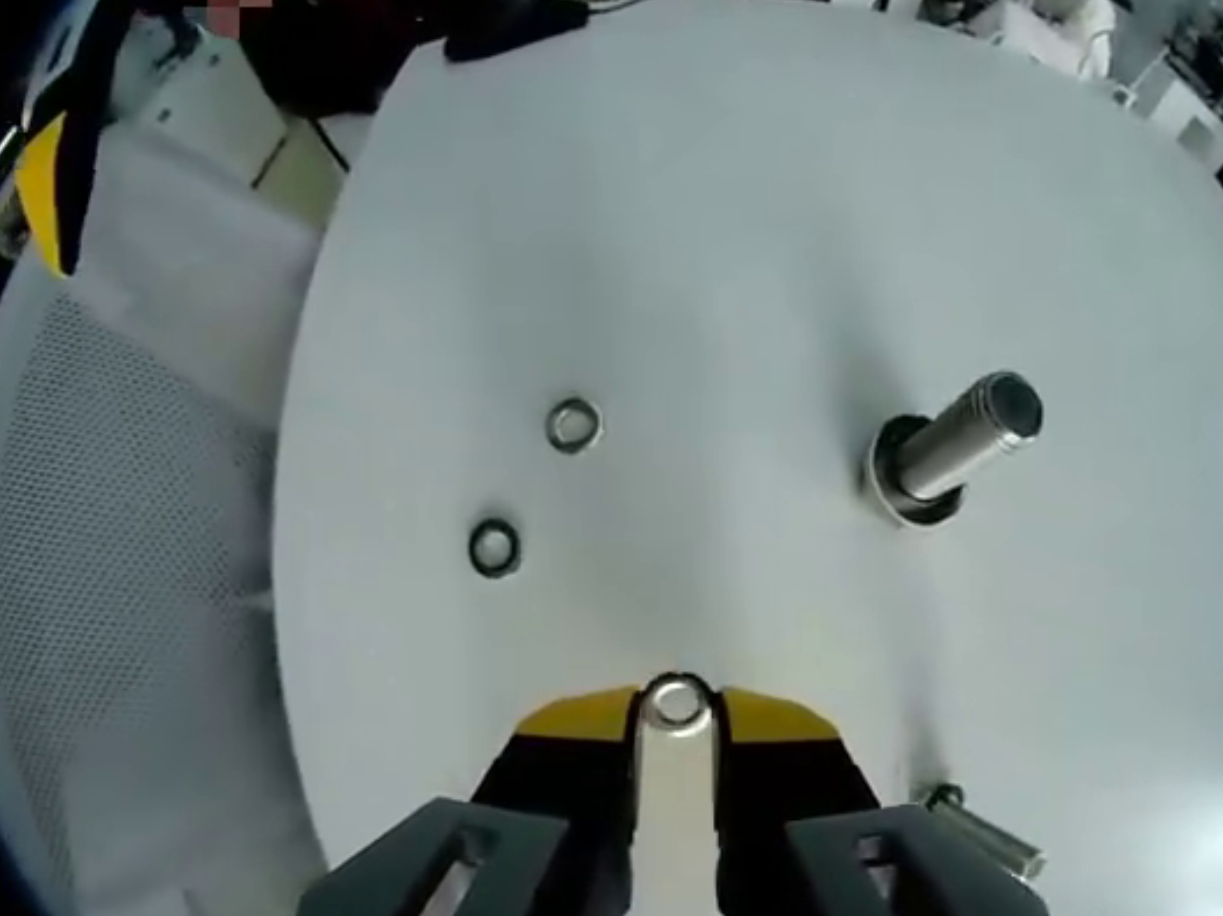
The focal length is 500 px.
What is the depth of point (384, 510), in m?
0.152
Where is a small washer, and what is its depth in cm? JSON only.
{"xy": [491, 531], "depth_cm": 14.9}
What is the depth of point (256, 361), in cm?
17.5
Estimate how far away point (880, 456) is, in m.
0.135
